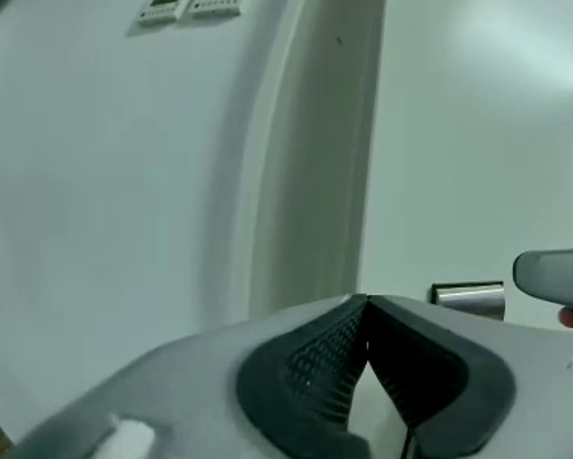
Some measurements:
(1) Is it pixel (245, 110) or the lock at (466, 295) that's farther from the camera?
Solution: Pixel (245, 110).
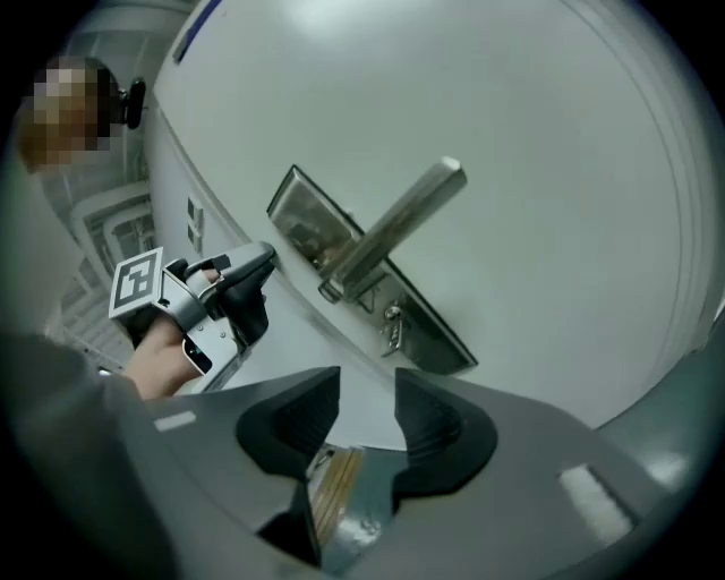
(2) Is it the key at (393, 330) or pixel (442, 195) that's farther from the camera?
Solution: The key at (393, 330).
